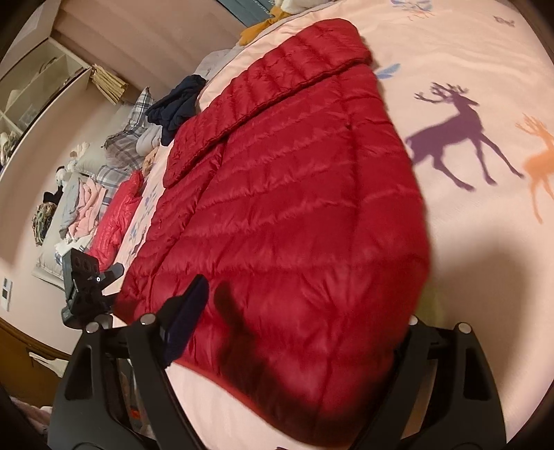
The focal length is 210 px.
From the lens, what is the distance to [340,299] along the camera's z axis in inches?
3.16

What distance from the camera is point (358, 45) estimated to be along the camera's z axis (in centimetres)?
17.1

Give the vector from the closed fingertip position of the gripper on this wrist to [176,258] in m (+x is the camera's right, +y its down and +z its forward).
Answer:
(-0.088, -0.003, 0.038)

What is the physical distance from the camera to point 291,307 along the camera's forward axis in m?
0.089

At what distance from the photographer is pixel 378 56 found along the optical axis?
193 millimetres

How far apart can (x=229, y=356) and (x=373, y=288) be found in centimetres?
8.6

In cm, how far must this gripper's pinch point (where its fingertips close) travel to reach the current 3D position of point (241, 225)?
4.6

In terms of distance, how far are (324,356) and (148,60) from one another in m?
1.907

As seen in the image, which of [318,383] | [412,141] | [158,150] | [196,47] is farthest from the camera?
[196,47]

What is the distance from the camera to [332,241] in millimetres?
98

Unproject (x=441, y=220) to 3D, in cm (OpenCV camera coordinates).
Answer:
(8.7, 0.0, 8.9)

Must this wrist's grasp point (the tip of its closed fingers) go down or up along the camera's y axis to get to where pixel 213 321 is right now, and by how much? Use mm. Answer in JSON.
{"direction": "down", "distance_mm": 25}

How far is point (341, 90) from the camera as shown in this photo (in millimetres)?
160

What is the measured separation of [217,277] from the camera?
0.132 metres

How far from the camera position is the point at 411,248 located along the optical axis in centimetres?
7.8

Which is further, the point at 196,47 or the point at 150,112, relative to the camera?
the point at 196,47

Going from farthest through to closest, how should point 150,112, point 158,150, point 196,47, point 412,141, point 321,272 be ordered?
point 196,47, point 158,150, point 150,112, point 412,141, point 321,272

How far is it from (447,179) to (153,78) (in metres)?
1.934

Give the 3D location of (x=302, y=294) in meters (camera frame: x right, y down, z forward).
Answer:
(0.011, 0.033, 0.090)

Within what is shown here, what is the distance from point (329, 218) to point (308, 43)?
26.5 centimetres

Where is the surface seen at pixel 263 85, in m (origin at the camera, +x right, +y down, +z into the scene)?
(-0.018, -0.174, 0.236)

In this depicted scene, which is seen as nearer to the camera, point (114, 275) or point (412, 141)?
point (412, 141)

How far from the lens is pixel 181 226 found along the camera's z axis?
0.211 meters

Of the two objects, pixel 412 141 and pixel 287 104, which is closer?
pixel 412 141

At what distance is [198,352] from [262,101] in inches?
10.21

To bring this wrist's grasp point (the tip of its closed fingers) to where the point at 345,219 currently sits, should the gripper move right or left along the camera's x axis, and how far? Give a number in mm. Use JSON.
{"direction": "right", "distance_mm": 33}

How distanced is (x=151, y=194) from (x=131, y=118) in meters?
0.931
